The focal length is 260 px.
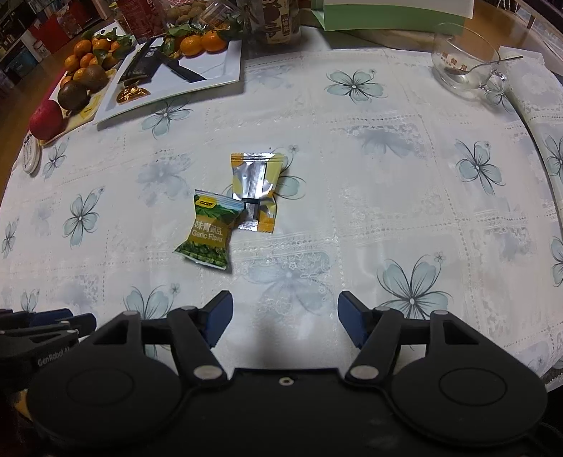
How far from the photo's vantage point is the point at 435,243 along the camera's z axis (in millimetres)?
221

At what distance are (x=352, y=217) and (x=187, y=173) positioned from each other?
18.0cm

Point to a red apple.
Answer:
(47, 120)

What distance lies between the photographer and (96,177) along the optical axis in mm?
300

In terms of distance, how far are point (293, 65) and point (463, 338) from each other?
372 millimetres

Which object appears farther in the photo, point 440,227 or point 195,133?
point 195,133

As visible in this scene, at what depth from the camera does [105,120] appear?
0.337m

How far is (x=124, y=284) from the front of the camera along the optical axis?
0.798 feet

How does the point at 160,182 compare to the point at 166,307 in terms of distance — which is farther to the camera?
the point at 160,182

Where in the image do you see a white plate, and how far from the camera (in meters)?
(217, 74), 0.328 meters

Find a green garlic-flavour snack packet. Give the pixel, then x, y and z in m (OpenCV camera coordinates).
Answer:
(208, 231), at (-0.062, 0.003, 0.223)

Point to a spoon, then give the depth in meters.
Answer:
(456, 71), 0.255 meters

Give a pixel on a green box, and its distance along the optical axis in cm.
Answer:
[392, 13], 27.0 cm

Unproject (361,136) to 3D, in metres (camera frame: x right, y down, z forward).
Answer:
(0.087, -0.100, 0.270)

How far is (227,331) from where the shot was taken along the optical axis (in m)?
0.219

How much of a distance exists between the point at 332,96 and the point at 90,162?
0.351 meters

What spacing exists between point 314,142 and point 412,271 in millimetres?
164

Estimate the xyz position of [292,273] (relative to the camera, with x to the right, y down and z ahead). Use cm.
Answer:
(1.0, 3.9, 23.0)

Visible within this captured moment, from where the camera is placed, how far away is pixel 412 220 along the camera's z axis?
0.760ft

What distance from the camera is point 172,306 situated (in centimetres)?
23.1

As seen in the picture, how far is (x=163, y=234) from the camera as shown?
0.257 meters
